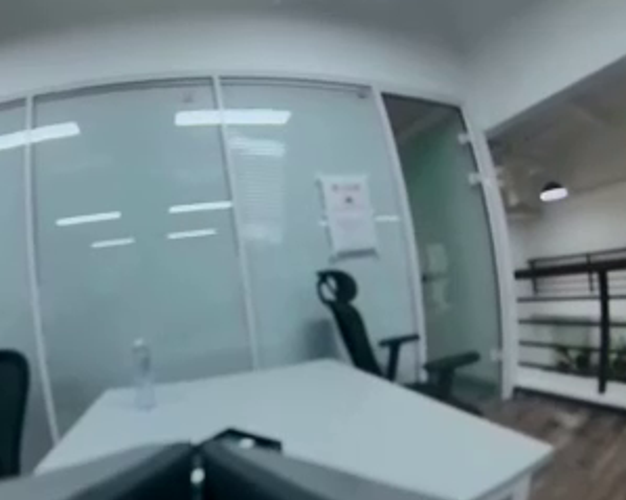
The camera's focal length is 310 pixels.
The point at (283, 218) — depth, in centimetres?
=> 174.5
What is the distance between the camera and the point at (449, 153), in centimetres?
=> 266.1
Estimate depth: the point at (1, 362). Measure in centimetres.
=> 53.6
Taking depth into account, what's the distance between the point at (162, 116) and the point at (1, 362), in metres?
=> 1.487
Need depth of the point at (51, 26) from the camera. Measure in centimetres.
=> 137.2
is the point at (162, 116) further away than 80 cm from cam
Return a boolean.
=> True
